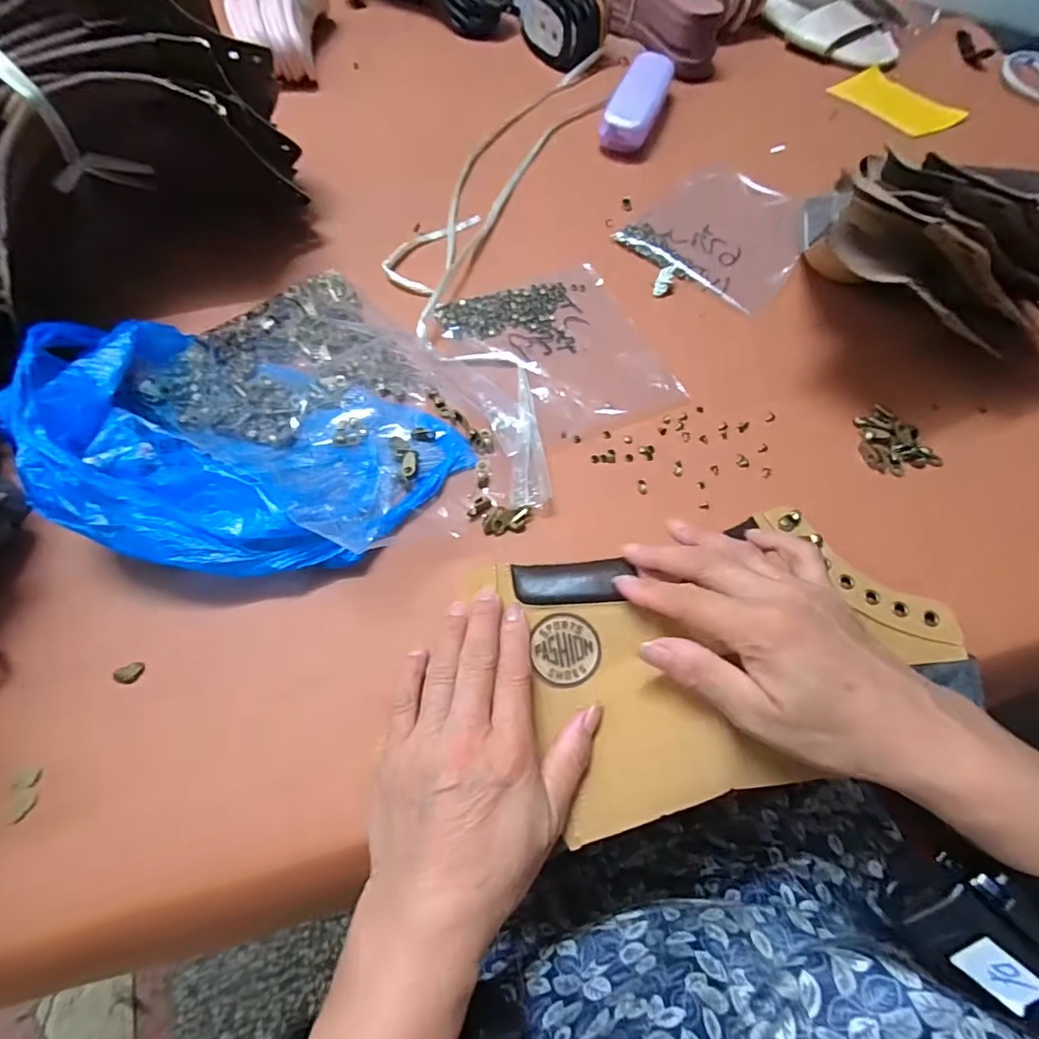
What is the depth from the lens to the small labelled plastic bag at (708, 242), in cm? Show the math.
Edge pixels: (642, 213), (782, 285)
Actual size across the line of sight: about 13.5 cm
Apparent size = sqrt((782 - 642)^2 + (285 - 213)^2) = 157 px
Focal length: about 530 px
Distance = focal length * actual size / apparent size = 530 * 13.5 / 157 = 45.6 cm
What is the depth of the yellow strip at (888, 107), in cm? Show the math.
Edge pixels: (827, 90), (968, 115)
Actual size across the line of sight: about 15.0 cm
Apparent size = sqrt((968 - 827)^2 + (115 - 90)^2) = 143 px
Distance = focal length * actual size / apparent size = 530 * 15.0 / 143 = 55.6 cm
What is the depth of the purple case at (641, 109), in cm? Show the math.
Edge pixels: (661, 54), (612, 153)
Actual size across the line of sight: about 10.9 cm
Apparent size = sqrt((661 - 612)^2 + (153 - 54)^2) = 110 px
Distance = focal length * actual size / apparent size = 530 * 10.9 / 110 = 52.5 cm
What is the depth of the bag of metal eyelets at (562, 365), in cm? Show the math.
Edge pixels: (435, 313), (687, 397)
Actual size across the line of sight: about 19.7 cm
Apparent size = sqrt((687 - 435)^2 + (397 - 313)^2) = 266 px
Distance = focal length * actual size / apparent size = 530 * 19.7 / 266 = 39.3 cm
